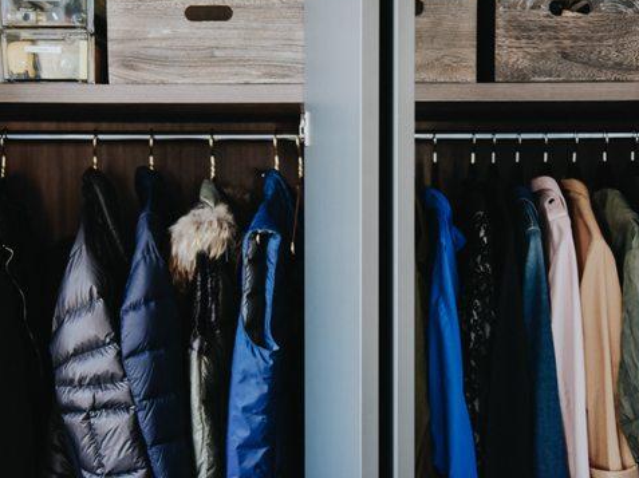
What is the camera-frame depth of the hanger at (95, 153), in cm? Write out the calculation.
Edge pixels: (95, 133), (94, 169)
Actual size parallel to the image plane ≈ 8.6 cm
Size in the image = √((95 − 94)² + (169 − 133)²) = 36 px
Focal length ≈ 580 px
Depth = focal length × actual size ÷ size in the image = 580 × 8.6 ÷ 36 = 138.6 cm
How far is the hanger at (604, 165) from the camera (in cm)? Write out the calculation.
Edge pixels: (604, 133), (604, 187)
Actual size parallel to the image plane ≈ 12.4 cm
Size in the image = 187 − 133 = 54 px
Depth = focal length × actual size ÷ size in the image = 580 × 12.4 ÷ 54 = 133.2 cm
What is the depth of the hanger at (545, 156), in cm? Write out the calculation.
Edge pixels: (547, 133), (545, 174)
Actual size parallel to the image plane ≈ 9.9 cm
Size in the image = √((547 − 545)² + (174 − 133)²) = 41 px
Depth = focal length × actual size ÷ size in the image = 580 × 9.9 ÷ 41 = 140.0 cm
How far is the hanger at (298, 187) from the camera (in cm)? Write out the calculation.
Edge pixels: (301, 137), (294, 255)
Actual size parallel to the image plane ≈ 28.0 cm
Size in the image = √((301 − 294)² + (255 − 137)²) = 118 px
Depth = focal length × actual size ÷ size in the image = 580 × 28.0 ÷ 118 = 137.6 cm
